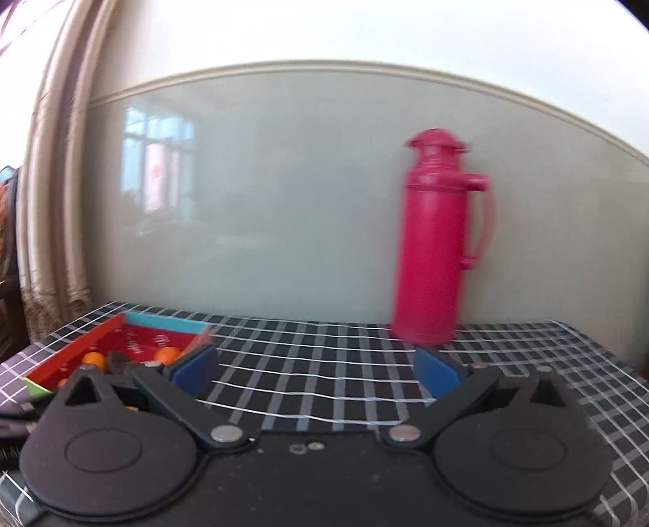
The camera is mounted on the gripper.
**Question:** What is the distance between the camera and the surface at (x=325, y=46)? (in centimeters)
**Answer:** About 53.0 cm

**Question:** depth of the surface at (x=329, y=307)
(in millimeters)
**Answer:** About 638 mm

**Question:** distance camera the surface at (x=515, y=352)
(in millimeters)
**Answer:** About 464 mm

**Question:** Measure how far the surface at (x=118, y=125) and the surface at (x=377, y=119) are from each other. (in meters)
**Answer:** About 0.641 m

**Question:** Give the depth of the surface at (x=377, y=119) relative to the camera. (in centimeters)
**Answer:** About 55.3 cm

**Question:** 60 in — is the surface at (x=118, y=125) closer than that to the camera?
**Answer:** Yes

